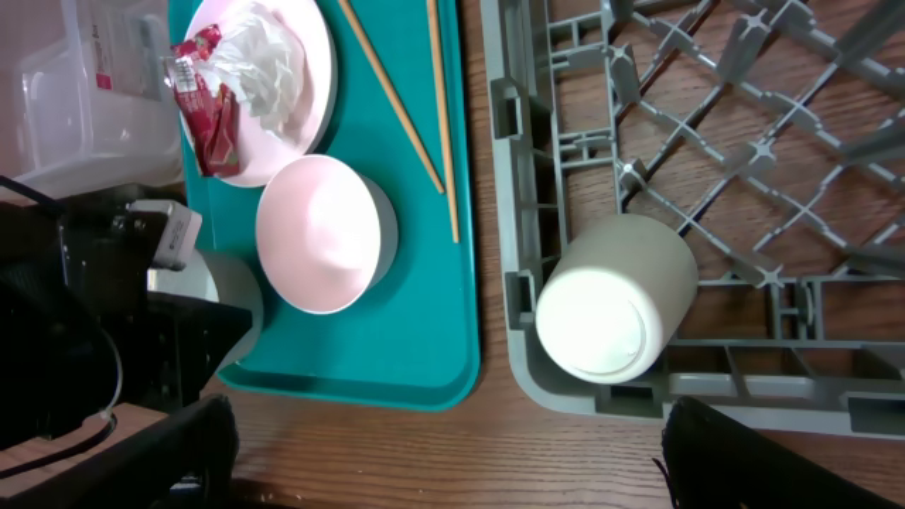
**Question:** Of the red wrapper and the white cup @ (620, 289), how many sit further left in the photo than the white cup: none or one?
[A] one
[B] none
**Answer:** [A] one

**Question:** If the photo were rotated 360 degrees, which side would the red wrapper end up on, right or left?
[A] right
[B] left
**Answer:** [B] left

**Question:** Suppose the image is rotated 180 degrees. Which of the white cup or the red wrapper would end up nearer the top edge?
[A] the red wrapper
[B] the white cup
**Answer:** [B] the white cup

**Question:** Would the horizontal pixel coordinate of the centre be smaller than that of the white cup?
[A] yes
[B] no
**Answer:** [A] yes

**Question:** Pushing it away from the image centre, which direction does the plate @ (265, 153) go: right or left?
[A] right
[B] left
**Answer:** [B] left

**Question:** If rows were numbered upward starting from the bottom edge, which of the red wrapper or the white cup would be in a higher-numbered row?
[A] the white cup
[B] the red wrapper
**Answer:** [B] the red wrapper

